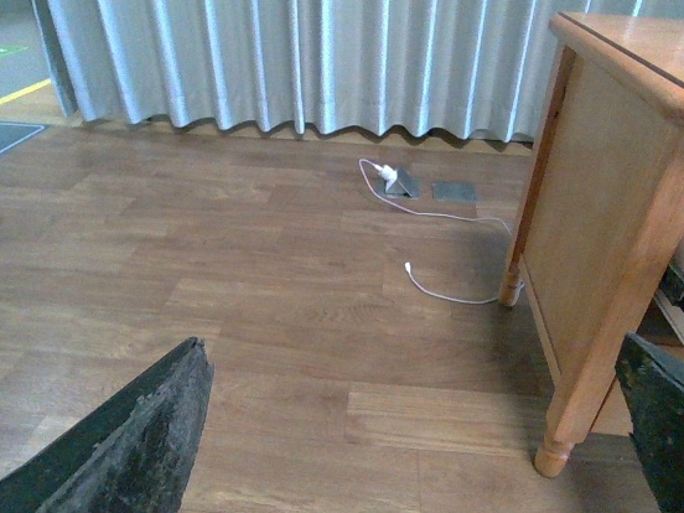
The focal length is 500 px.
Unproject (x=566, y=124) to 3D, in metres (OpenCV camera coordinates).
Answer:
(0.315, -0.185, 0.679)

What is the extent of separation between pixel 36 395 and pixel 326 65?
1.23 m

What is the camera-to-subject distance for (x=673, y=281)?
0.44 m

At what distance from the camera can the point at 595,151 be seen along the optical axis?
55.5 cm

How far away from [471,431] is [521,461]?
0.261 ft

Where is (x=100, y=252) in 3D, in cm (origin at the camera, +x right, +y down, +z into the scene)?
(-54.0, -1.0, 112.4)

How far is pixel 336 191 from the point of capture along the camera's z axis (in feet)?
4.63

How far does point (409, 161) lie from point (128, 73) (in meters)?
0.97

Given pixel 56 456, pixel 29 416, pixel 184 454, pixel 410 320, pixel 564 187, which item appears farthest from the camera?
pixel 410 320

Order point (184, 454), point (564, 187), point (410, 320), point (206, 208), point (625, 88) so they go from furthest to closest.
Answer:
1. point (206, 208)
2. point (410, 320)
3. point (564, 187)
4. point (625, 88)
5. point (184, 454)

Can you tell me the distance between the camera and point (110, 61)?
1.62m

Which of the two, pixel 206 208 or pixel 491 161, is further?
pixel 491 161

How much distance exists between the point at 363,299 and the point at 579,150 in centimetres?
51.4

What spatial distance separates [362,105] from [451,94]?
0.31 m

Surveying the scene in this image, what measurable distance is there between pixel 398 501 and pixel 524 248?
1.640 feet

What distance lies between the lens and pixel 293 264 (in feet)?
3.61

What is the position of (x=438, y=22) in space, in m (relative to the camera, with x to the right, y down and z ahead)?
(0.302, -0.731, 1.535)

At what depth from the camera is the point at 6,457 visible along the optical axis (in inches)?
27.51

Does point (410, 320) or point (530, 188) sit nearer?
point (530, 188)

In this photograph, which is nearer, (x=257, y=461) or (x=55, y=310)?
(x=257, y=461)

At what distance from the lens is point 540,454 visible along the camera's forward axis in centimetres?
66.0

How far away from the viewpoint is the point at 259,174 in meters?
1.50

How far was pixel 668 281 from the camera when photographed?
1.467 feet
